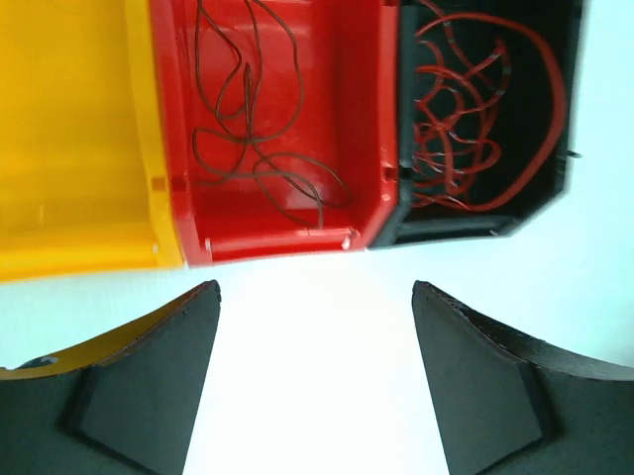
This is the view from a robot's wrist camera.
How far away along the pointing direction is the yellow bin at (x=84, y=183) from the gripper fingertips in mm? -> 104 millimeters
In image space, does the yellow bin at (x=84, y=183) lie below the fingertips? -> no
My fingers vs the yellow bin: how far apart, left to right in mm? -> 149 millimeters to the left
